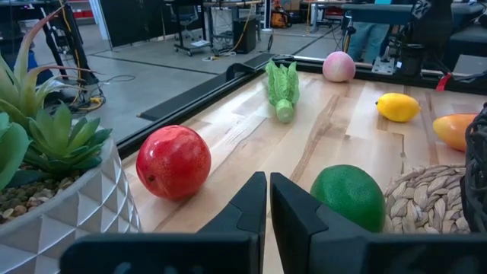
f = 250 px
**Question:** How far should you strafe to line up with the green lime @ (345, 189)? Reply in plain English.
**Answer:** The left-right offset of the green lime @ (345, 189) with respect to the end effector is 0.076 m right.

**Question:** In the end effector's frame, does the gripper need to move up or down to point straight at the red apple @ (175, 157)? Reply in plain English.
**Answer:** In the end effector's frame, pointing straight at the red apple @ (175, 157) requires the gripper to move down.

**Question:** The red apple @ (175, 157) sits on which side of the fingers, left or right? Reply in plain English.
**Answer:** Relative to the end effector, the red apple @ (175, 157) falls on the left.

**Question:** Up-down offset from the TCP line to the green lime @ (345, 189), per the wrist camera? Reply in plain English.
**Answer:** For the arm to point straight at the green lime @ (345, 189), its up/down shift in the gripper's own frame is 0.057 m down.

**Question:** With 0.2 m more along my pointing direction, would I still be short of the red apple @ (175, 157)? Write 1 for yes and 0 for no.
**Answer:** 0

